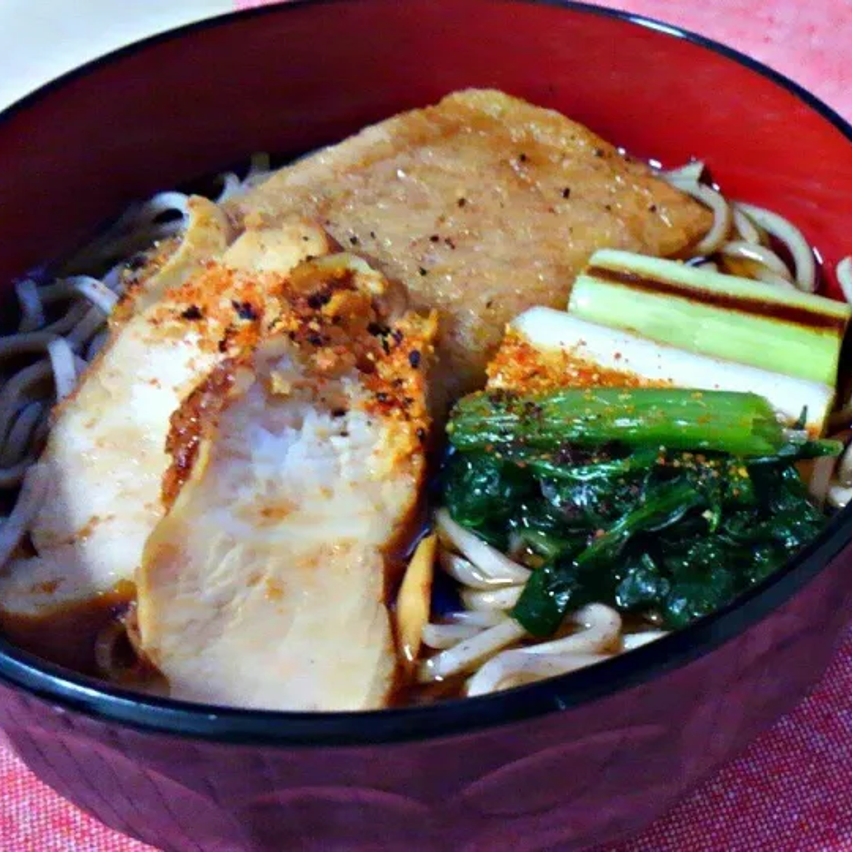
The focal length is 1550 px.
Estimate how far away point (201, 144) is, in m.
0.325
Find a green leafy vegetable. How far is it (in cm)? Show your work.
Position in the image: (635, 524)
Opposite edges: (455, 518), (821, 527)
Apparent span = √((821 - 455)² + (527 - 518)²) = 366 px
Actual span ≈ 6.2 cm
Depth = focal length · actual span / apparent span = 1550 · 6.2 / 366 = 26.3 cm
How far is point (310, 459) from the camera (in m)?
0.260
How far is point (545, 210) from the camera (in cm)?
30.9
